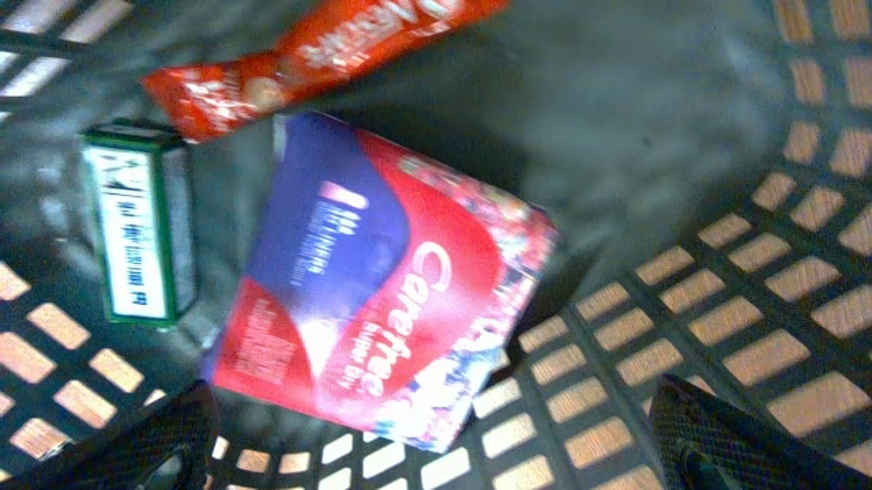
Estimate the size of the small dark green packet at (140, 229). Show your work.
True size ~ 9.7 cm
Endpoints: (132, 124), (147, 322)
Size in pixels = sqrt((147 - 132)**2 + (322 - 124)**2) = 199 px
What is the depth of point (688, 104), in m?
0.214
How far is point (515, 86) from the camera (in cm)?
20.8
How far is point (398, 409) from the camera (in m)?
0.203
